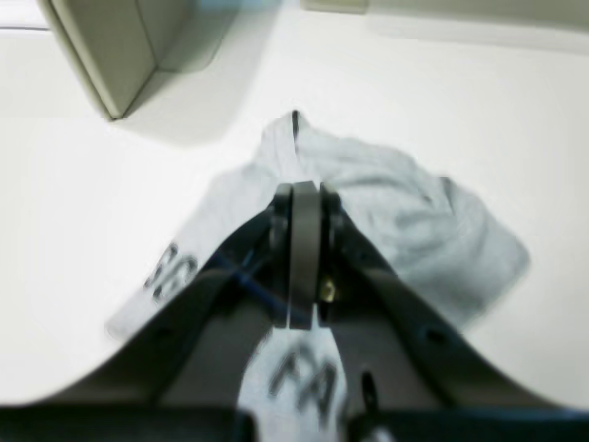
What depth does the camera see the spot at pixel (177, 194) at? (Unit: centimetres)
Estimated at 30.8 cm.
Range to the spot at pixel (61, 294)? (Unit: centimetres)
It's roughly 25.4 cm from the lens.
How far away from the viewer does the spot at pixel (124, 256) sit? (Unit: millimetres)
Looks like 272 mm.
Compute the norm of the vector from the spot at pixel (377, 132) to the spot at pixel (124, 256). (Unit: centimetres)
Roughly 27.6 cm in a straight line.
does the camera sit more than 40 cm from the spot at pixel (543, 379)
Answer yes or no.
No.
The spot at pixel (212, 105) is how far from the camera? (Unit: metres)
0.377 m or so.
